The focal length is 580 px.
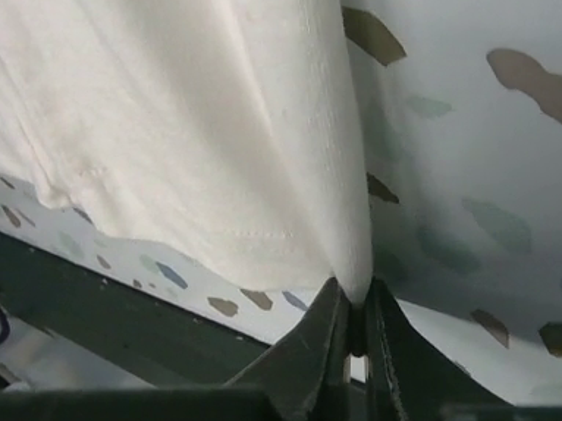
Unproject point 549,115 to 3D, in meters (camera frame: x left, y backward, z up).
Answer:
(-0.042, -0.085, 0.015)

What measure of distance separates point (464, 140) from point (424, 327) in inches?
2.69

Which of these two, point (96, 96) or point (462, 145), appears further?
point (96, 96)

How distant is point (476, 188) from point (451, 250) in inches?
0.83

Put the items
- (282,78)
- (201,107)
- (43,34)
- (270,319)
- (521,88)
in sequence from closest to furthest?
(521,88) → (282,78) → (201,107) → (43,34) → (270,319)

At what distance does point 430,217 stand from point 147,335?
226 millimetres

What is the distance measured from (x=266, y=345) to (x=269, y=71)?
0.480ft

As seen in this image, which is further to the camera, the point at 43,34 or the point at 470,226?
the point at 43,34

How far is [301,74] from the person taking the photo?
102 millimetres

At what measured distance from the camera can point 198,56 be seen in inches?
4.91

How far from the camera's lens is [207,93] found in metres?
0.13

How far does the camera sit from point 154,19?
0.12 m

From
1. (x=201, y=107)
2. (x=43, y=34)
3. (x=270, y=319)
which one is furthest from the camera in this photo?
(x=270, y=319)

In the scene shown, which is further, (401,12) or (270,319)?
(270,319)

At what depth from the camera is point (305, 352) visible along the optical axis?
0.09 meters

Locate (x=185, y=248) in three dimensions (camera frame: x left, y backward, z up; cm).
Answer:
(2.9, -18.5, -1.2)

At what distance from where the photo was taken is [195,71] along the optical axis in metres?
0.13

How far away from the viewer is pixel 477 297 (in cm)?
12.8

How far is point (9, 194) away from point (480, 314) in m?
0.24

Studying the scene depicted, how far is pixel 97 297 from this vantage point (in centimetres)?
31.9

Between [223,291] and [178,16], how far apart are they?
0.12 meters

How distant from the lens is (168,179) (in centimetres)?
16.2

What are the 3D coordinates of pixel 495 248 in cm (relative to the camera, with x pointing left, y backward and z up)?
(-4.4, -11.3, -0.8)
